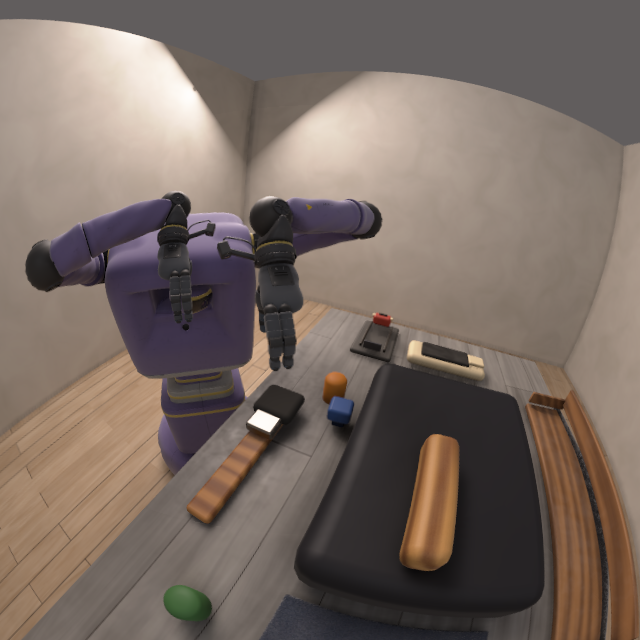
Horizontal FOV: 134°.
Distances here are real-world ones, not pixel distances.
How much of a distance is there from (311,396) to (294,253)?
359 mm

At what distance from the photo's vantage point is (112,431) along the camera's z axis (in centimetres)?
116.1

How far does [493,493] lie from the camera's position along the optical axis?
0.953ft

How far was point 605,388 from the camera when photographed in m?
1.361

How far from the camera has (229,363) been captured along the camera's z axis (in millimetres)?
840

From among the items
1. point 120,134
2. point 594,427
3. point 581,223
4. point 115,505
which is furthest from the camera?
point 581,223

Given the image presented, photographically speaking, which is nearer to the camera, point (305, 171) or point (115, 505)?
point (115, 505)

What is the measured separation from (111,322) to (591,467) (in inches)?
102.67

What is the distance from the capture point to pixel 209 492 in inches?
14.43

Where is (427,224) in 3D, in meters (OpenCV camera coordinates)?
(0.976, -0.867, 2.251)

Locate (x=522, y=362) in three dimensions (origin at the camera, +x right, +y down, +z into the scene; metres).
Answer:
(0.777, 0.163, 0.842)

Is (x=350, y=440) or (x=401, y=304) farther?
(x=401, y=304)

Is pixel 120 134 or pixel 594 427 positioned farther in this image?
pixel 594 427

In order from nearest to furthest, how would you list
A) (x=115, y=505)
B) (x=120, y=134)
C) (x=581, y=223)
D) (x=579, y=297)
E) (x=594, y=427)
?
(x=115, y=505)
(x=120, y=134)
(x=594, y=427)
(x=581, y=223)
(x=579, y=297)

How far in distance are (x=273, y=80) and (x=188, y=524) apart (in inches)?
134.23

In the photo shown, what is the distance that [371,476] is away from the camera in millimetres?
331

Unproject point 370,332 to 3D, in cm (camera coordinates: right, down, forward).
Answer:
(17.1, 4.2, 91.4)

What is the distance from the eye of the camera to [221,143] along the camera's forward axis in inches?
85.59

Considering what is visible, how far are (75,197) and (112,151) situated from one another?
0.413m

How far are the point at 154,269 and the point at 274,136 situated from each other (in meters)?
2.585

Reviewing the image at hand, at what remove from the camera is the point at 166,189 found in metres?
1.816

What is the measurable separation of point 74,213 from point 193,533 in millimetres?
1901

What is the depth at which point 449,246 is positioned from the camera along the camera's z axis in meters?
2.251
